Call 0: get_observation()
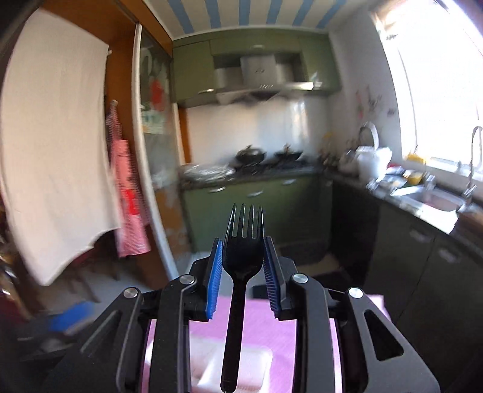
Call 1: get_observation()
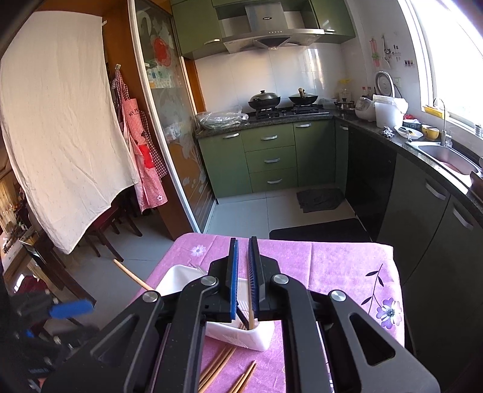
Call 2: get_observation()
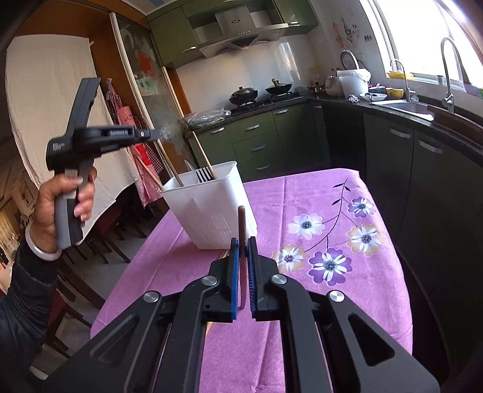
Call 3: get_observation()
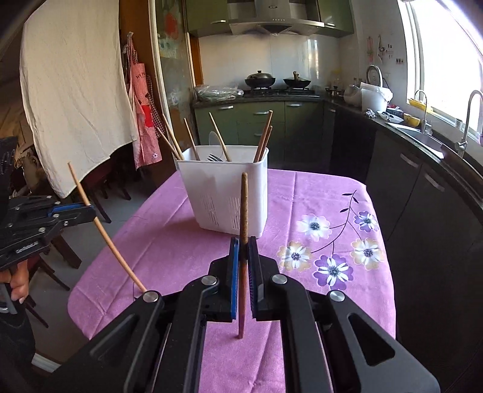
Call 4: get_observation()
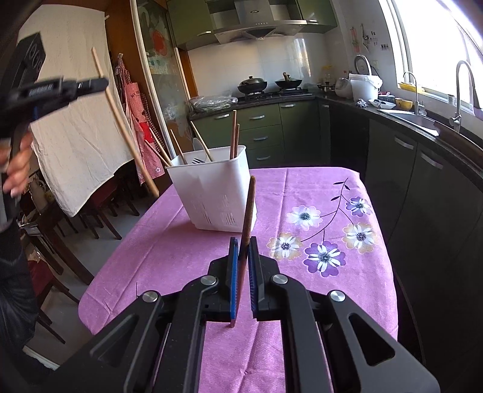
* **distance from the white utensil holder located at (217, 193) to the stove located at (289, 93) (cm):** 182
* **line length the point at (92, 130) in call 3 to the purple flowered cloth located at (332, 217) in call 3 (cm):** 119
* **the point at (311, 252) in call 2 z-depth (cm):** 29
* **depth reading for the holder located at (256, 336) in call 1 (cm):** 16
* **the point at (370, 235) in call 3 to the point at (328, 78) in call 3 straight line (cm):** 228
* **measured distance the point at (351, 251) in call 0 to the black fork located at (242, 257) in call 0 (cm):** 132
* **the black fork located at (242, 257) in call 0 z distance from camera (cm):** 11
